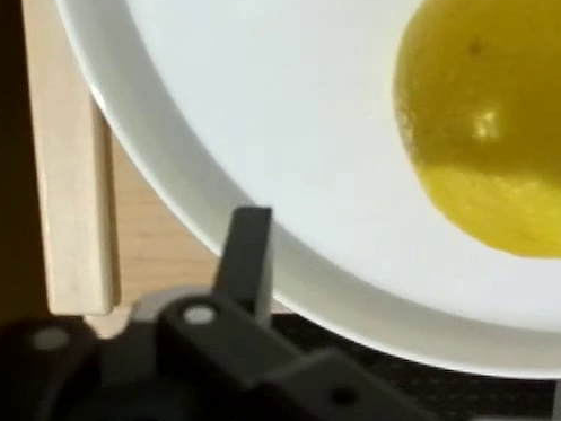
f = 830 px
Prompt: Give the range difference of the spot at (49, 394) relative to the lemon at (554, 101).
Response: Approximately -1.9 in

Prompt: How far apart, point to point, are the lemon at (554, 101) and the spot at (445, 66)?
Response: Approximately 0.9 in

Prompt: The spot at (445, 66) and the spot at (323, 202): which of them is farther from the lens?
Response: The spot at (323, 202)

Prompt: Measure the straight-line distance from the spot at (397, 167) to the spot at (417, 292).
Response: Approximately 1.5 in

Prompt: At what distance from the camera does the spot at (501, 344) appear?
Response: Approximately 9.0 in

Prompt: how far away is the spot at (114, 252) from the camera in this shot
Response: Approximately 9.3 in

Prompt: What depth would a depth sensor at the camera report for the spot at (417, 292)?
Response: Approximately 9.0 in

